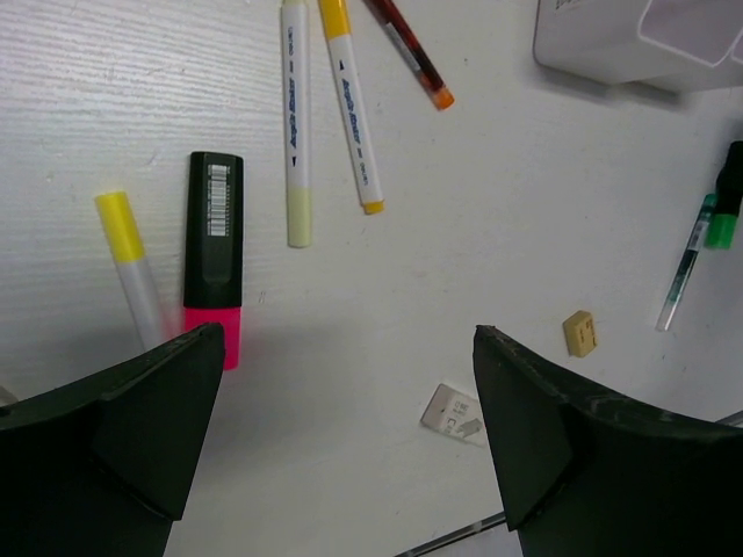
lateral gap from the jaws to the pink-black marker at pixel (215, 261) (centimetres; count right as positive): -6.4
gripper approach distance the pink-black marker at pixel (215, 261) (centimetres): 6.1
